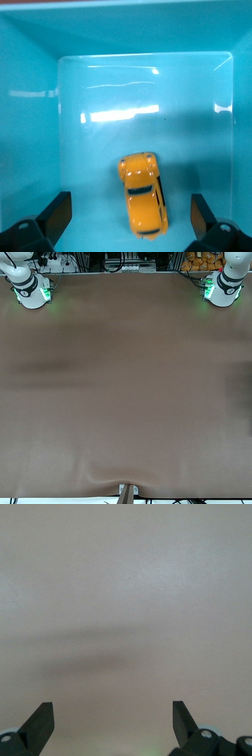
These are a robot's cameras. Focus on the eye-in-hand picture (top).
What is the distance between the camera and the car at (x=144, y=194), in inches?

The depth is 8.9 in.

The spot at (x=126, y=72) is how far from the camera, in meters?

Looks like 0.257 m.

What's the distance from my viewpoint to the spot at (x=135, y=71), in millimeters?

256 mm from the camera.

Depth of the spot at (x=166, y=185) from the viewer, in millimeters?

256 mm, roughly.

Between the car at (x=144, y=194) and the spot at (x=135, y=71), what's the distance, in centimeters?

Just about 14.8 cm.

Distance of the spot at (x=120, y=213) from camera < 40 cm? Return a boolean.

True

